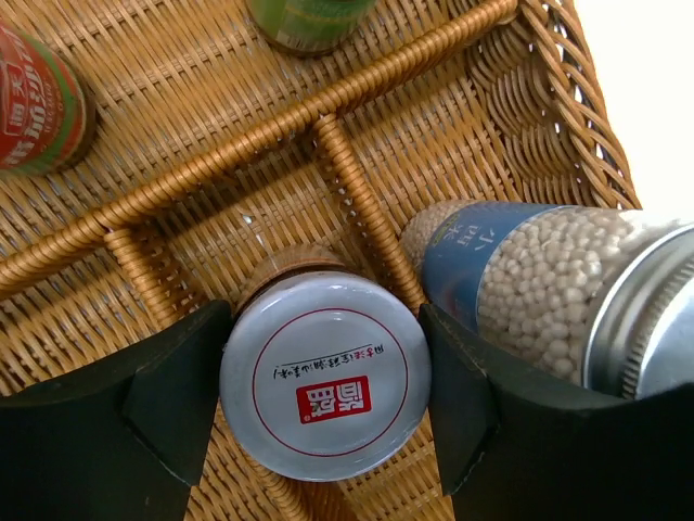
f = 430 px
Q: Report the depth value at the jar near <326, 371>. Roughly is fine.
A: 5 inches
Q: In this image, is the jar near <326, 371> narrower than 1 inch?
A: No
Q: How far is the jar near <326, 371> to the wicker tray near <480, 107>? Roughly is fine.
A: 6 inches
